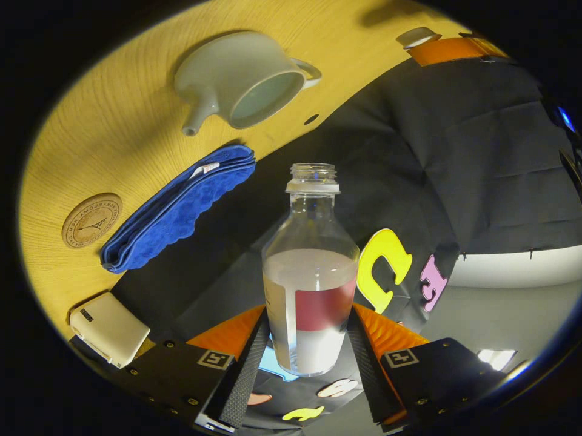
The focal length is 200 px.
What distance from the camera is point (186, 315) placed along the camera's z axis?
0.371 m

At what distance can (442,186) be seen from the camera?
0.643 meters

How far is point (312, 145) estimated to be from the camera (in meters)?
0.596

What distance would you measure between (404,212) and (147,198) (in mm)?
764

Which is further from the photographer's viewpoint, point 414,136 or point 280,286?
point 414,136

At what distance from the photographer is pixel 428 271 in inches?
29.82

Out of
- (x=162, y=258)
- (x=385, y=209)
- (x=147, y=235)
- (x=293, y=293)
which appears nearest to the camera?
(x=293, y=293)

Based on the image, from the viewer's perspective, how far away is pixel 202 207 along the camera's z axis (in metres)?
0.340

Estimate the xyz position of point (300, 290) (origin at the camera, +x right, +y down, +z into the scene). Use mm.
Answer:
(4, 38, 85)

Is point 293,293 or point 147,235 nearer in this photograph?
point 293,293

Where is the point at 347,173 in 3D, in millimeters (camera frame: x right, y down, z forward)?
(187, -170, 614)

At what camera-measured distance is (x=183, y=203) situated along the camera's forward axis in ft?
0.888

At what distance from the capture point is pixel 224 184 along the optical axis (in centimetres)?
34.6

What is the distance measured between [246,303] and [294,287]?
0.425m

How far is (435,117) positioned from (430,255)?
0.711 m

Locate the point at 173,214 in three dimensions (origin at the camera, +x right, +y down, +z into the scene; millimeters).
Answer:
(-182, -7, 261)

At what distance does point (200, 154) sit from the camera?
0.236 meters

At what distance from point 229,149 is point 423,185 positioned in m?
0.714

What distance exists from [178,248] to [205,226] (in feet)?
0.303

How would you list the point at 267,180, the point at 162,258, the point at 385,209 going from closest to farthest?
the point at 162,258
the point at 267,180
the point at 385,209

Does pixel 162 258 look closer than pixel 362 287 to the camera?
Yes

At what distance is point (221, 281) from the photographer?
42.7 centimetres

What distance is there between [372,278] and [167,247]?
647mm
